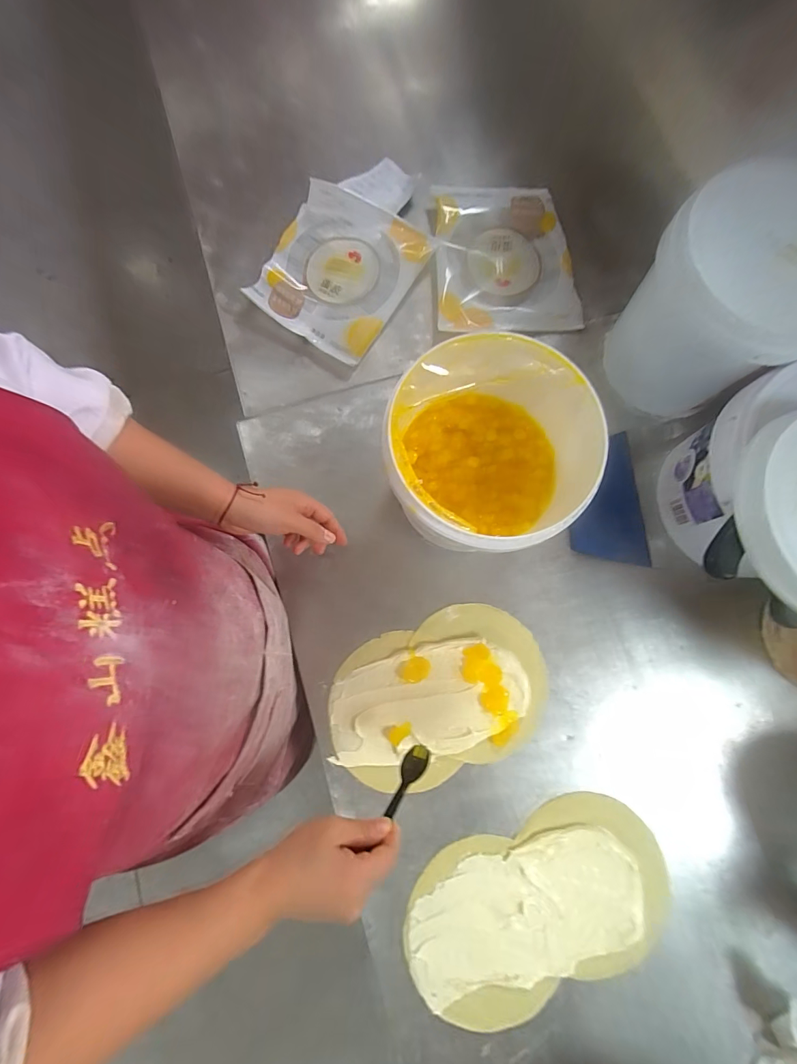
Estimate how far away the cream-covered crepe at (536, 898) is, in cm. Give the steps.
Opposite edges: (408, 972), (660, 848)
True size ≈ 30.8 cm
Size in the image = √((660 - 408)² + (972 - 848)²) = 281 px
Focal length ≈ 410 px
Depth = focal length · true size / size in the image = 410 · 30.8 / 281 = 44.9 cm
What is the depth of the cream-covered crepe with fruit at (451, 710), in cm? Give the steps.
Opposite edges: (328, 699), (546, 699)
True size ≈ 26.4 cm
Size in the image = 546 - 328 = 218 px
Depth = focal length · true size / size in the image = 410 · 26.4 / 218 = 49.7 cm
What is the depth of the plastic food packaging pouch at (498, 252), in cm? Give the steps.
Opposite edges: (434, 261), (571, 261)
True size ≈ 20.3 cm
Size in the image = 571 - 434 = 137 px
Depth = focal length · true size / size in the image = 410 · 20.3 / 137 = 60.8 cm
